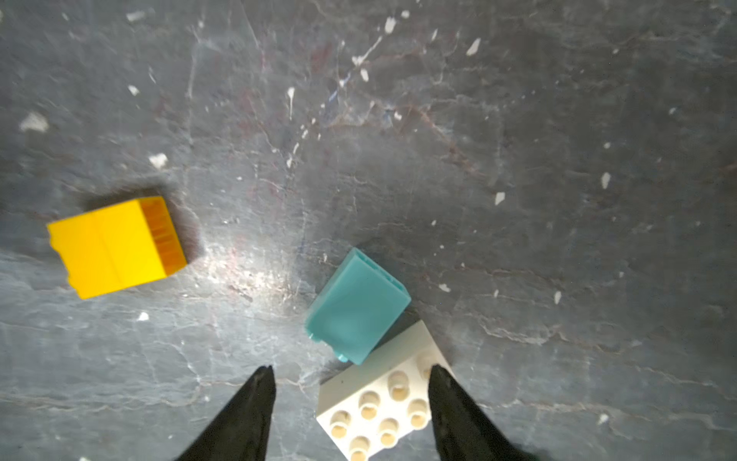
**Question:** Seen from in front of a backlit sign showing this photo, does the glossy blue oblong brick @ (362, 301) appear to the right or left of the yellow brick @ (119, 248)?
**Answer:** Right

**Question:** To tow the yellow brick @ (119, 248) farther from the glossy blue oblong brick @ (362, 301), which way should the robot drag it, left or right?
**Answer:** Left

